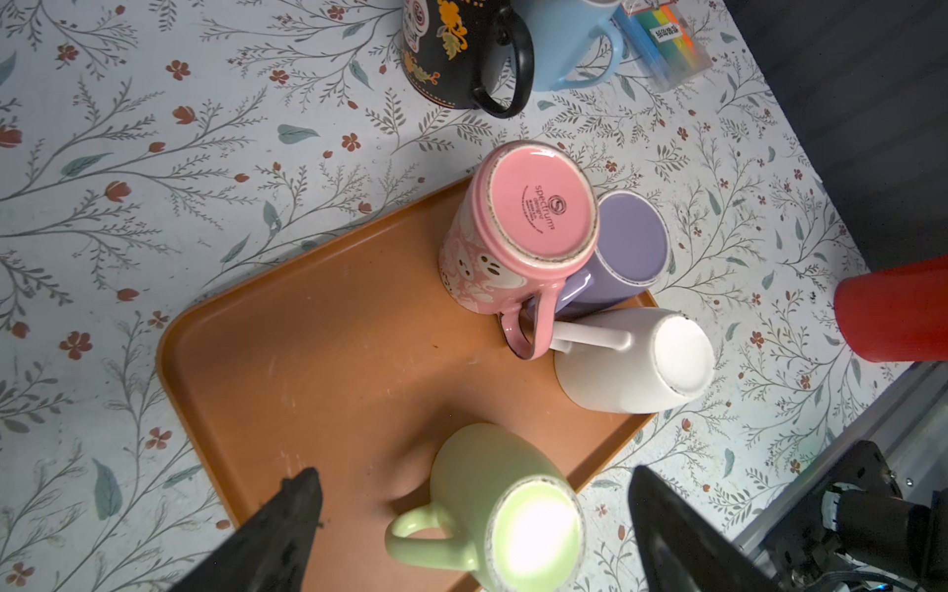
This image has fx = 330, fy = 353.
A point further along the ray from the white mug at (635, 358) past the green mug at (492, 492) lies on which side of the green mug at (492, 492), right or left?
Answer: Left
To drag a selection box from the center of the white mug at (635, 358) to the center of the pink mug at (534, 225) in top-origin pixel coordinates, would the y displacement be negative or positive?
Answer: Negative
The purple mug at (628, 240) would vanish from the frame earliest under a pan in which direction, left or right?
Answer: Left
Setting something down next to the green mug at (492, 492) but not between the white mug at (635, 358) and the green mug at (492, 492), which side of the green mug at (492, 492) should it go, right or left?
Answer: Left
